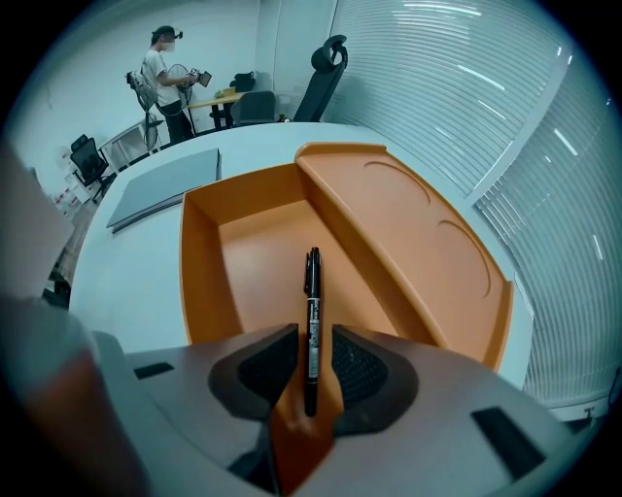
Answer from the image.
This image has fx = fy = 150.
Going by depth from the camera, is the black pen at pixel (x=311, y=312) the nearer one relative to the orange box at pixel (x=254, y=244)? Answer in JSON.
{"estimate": true}
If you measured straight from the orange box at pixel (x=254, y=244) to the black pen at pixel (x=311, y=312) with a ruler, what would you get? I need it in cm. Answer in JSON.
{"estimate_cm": 9.0}
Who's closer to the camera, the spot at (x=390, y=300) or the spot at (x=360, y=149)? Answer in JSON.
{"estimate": "spot at (x=390, y=300)"}
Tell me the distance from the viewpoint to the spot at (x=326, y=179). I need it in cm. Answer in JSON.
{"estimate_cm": 12.1}
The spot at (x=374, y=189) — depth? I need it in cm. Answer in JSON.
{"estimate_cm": 12.4}
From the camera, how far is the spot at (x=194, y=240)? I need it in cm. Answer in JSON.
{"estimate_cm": 10.3}
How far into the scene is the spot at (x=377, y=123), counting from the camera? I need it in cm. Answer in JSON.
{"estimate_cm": 51.7}
